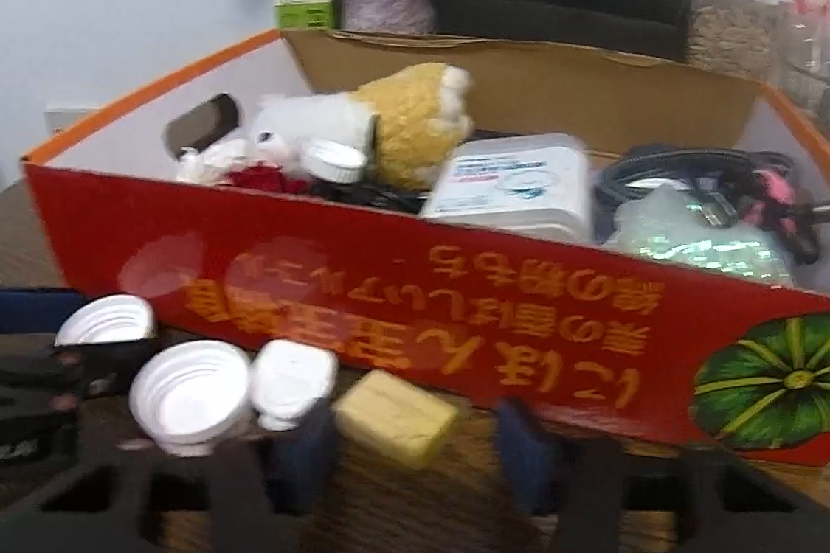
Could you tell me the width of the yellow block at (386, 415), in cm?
Something like 2 centimeters.
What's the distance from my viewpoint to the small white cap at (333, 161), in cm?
Approximately 25 centimeters.
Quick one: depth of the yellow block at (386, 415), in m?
Looks like 0.16 meters.
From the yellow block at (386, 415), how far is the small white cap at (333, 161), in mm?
approx 132 millimeters
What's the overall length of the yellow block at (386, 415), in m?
About 0.03 meters, I think.
